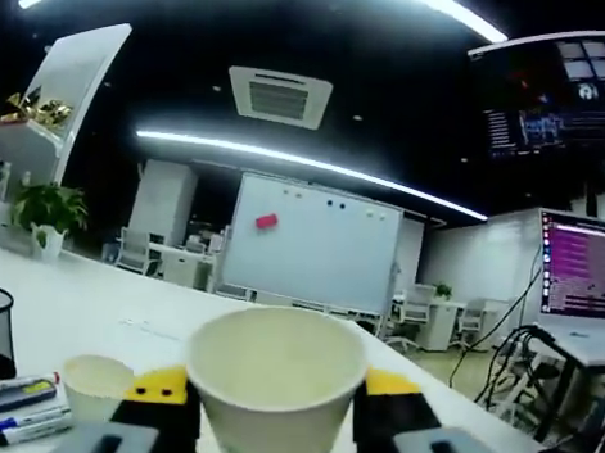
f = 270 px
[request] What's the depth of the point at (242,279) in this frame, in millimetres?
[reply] 1307
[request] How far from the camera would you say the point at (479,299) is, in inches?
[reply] 138.9
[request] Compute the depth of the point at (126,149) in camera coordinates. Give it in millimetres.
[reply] 4437
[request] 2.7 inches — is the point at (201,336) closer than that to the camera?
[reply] no
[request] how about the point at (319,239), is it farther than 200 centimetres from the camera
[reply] no
